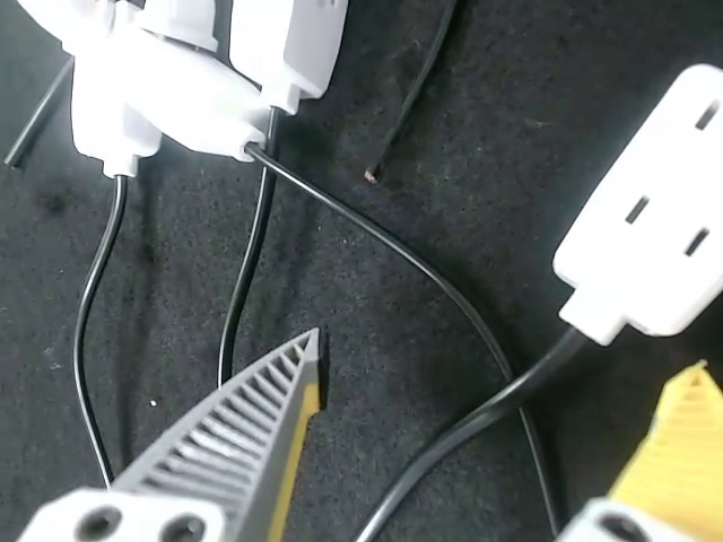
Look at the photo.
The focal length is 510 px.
| farther from lens, the white outlet socket at [650, 242] or pixel [441, 105] | pixel [441, 105] |
| pixel [616, 269] z-depth | 4 inches |
| pixel [379, 245] vs pixel [610, 486] nearer | pixel [610, 486] |
